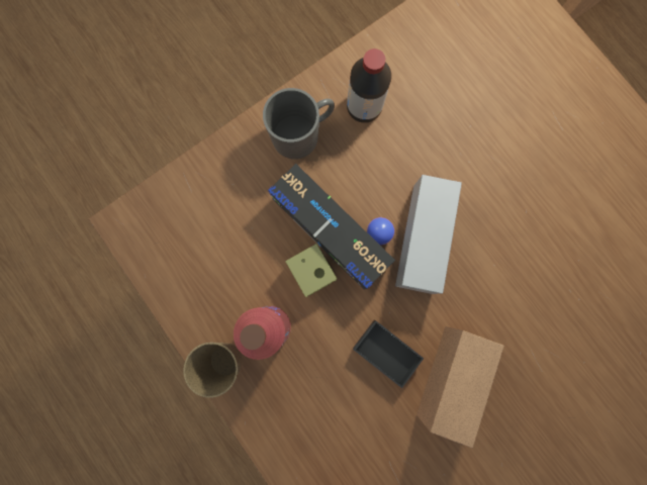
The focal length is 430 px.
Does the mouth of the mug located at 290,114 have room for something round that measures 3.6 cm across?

Yes

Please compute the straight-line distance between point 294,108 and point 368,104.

12.3 cm

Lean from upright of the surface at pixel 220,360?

90 degrees

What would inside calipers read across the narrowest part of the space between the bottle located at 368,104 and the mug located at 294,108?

2.6 cm

